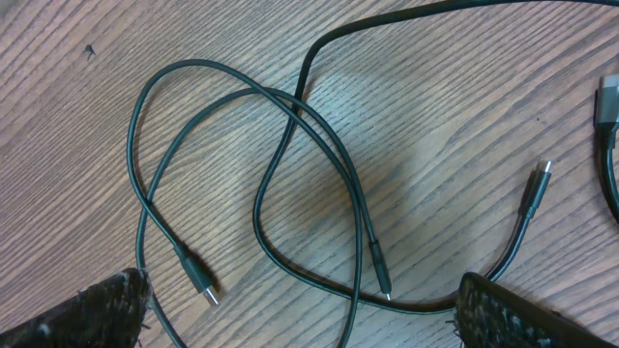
[INFO] the spot at (247, 170)–the spot at (321, 166) distance (mm): 51
[INFO] depth to the spot at (105, 331) (mm): 76
[INFO] the spot at (486, 37) observed depth (mm): 192
[INFO] the spot at (252, 60) depth (mm): 210
[INFO] the spot at (321, 166) depth estimate (mm): 209
[INFO] estimated depth of the spot at (272, 197) (mm): 214
[INFO] viewer distance to the spot at (247, 170) (mm): 215
